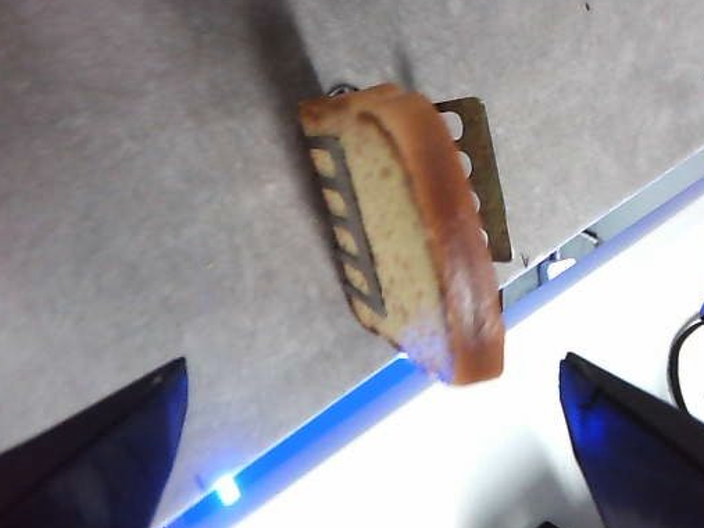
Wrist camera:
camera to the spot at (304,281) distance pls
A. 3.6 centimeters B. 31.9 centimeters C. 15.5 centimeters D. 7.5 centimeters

B.

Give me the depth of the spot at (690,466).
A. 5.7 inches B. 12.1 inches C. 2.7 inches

C.

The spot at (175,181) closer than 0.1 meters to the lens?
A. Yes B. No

B.

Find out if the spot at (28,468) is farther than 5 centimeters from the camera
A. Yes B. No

A.

